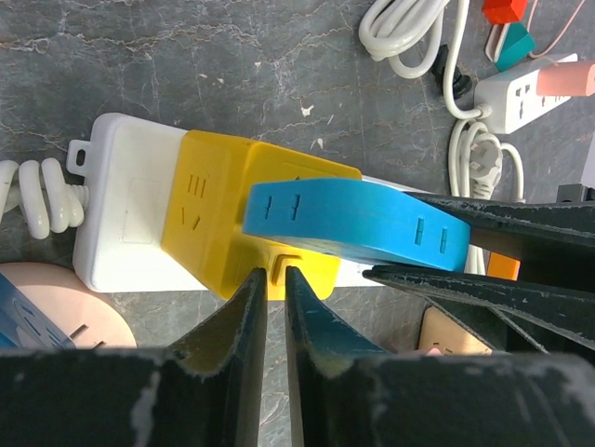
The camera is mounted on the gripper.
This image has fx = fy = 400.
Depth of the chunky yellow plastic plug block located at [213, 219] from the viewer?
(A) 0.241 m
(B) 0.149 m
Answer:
B
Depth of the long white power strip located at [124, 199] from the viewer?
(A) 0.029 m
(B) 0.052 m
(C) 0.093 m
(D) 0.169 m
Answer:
D
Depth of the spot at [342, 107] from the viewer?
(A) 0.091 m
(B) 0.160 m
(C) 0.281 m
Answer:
C
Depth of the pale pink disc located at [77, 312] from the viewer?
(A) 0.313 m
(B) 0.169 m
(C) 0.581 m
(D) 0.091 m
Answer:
B
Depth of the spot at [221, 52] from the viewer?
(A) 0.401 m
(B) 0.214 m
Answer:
B
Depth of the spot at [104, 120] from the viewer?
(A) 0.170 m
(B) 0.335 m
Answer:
A
